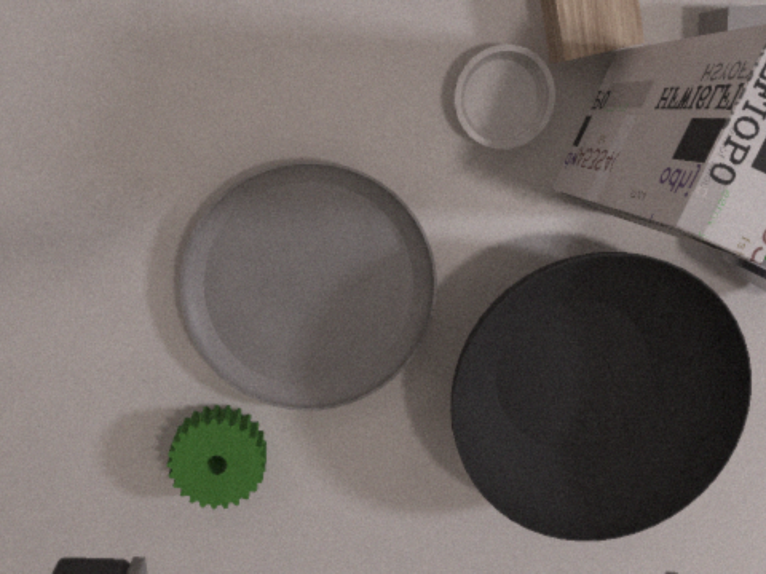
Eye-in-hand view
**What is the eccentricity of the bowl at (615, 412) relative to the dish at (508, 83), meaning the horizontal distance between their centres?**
174 mm.

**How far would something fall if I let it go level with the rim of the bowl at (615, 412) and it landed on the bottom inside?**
47 mm.

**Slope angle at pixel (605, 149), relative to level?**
90°.

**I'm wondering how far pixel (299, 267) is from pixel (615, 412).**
218 mm.

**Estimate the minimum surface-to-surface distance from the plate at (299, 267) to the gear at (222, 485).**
13 mm.

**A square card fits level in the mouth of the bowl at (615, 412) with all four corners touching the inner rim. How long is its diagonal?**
168 mm.

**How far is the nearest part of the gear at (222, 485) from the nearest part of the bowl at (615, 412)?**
110 mm.

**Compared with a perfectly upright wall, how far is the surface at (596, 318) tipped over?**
90°.

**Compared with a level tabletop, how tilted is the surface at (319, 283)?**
0°.

